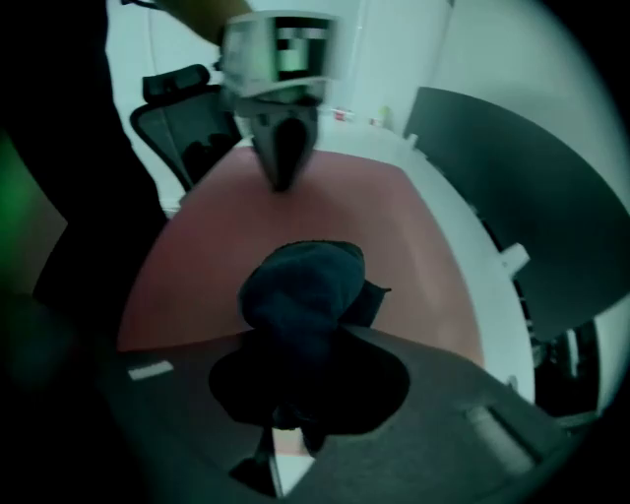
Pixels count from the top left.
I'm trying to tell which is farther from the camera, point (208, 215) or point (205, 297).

Point (208, 215).

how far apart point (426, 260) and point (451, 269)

41 millimetres.

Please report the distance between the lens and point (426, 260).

152 millimetres.

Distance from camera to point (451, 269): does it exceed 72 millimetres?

Yes.

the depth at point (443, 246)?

167 millimetres.

